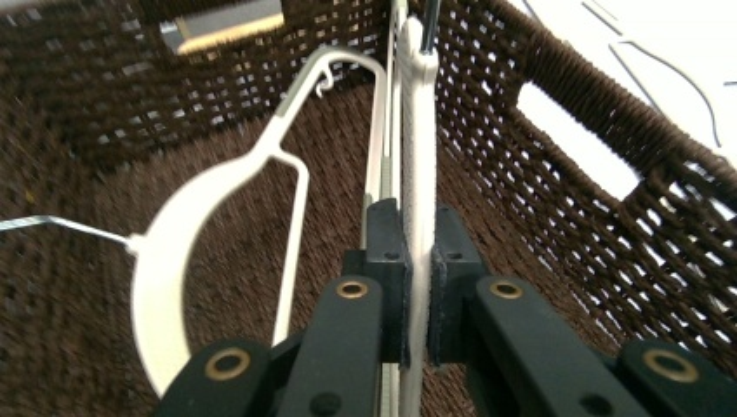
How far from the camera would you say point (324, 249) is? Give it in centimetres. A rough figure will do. Somewhere near 25 centimetres.
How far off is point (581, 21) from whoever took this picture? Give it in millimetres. Estimated at 396 millimetres.
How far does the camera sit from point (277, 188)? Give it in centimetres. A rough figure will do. I'd estimate 27 centimetres.
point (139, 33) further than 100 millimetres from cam yep
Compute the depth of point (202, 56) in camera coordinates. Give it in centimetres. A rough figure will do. 25 centimetres from the camera.
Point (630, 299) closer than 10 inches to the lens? yep
